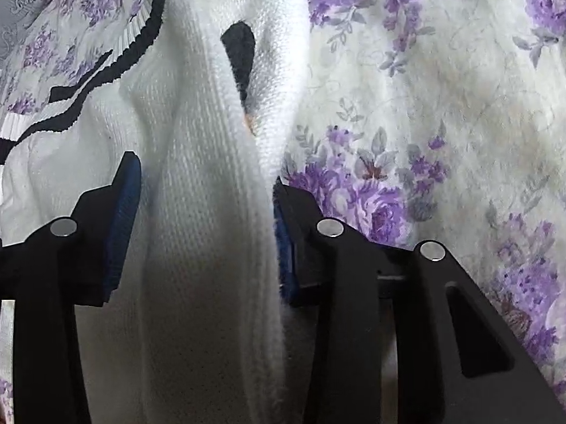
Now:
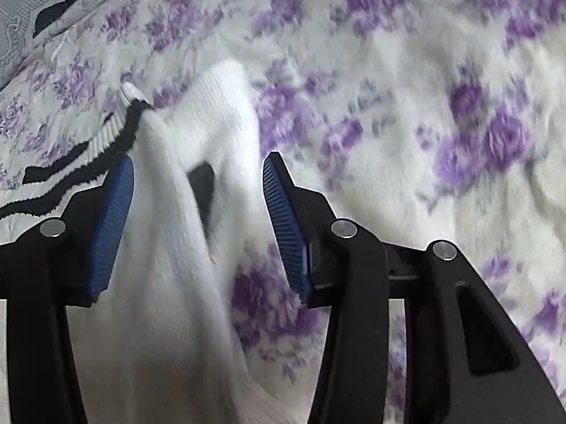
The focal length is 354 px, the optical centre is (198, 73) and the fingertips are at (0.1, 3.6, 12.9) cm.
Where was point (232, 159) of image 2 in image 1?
[277, 21]
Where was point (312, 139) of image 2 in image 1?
out of view
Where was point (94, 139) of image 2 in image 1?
[120, 39]
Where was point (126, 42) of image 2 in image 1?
out of view
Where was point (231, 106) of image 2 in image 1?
out of view
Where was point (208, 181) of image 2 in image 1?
[247, 44]
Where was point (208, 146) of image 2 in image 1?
[245, 12]
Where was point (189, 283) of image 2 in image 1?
[218, 164]
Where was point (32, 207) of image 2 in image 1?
[54, 124]
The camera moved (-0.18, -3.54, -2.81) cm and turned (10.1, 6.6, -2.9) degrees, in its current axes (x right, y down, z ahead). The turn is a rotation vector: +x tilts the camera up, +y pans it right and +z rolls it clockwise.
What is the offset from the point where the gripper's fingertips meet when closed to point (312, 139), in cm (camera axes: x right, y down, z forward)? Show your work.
Same point in image 1: out of view, so can't triangulate
Depth ≈ 15.5 cm
Right of the camera ≈ 5.3 cm
Down from the camera ≈ 3.1 cm
Offset = (right, down, depth) - fingertips = (5.3, 3.1, 15.5) - (0.1, 3.6, 12.9) = (5.2, -0.5, 2.6) cm
Between the fingers? no
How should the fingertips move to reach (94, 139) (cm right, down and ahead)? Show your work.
Same point in image 1: (120, 39)
Lens distortion: too large to triangulate
Depth ≈ 25.4 cm
Right of the camera ≈ -7.8 cm
Down from the camera ≈ 5.0 cm
Offset = (right, down, depth) - fingertips = (-7.8, 5.0, 25.4) - (0.1, 3.6, 12.9) = (-7.9, 1.4, 12.5) cm
Between the fingers? no
